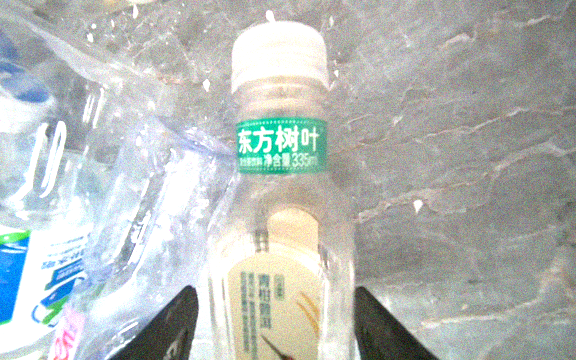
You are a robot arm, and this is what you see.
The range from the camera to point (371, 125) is 11.1 centimeters.
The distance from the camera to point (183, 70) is 12.2 centimeters.
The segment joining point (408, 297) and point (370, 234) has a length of 4.3 centimeters.
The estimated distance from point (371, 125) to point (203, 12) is 11.3 centimeters.
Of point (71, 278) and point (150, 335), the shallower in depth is point (150, 335).
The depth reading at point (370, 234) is 11.9 centimeters.
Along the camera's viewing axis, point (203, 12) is 11.6 centimeters out.
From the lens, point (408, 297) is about 12.1 centimeters away.
